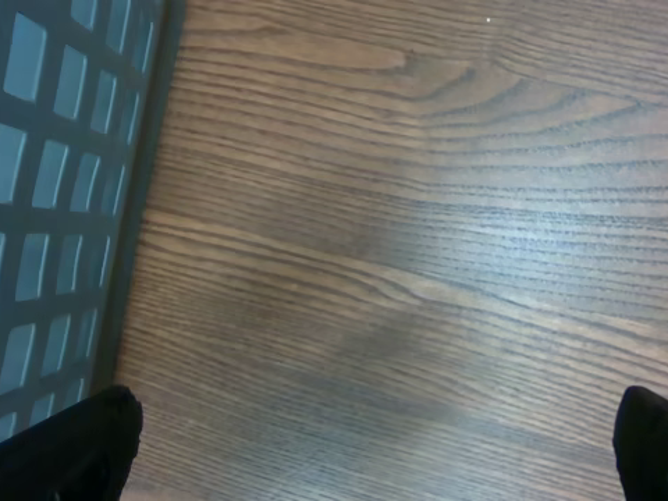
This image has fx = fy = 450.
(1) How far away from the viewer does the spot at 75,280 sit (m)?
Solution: 0.213 metres.
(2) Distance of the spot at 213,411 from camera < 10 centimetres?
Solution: Nope.
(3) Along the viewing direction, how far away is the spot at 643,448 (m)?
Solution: 0.074 metres.
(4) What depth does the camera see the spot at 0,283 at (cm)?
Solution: 16.9 centimetres.
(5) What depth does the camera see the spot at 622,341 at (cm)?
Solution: 23.6 centimetres.
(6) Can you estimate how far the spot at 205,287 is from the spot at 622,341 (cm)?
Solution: 24.1 centimetres.
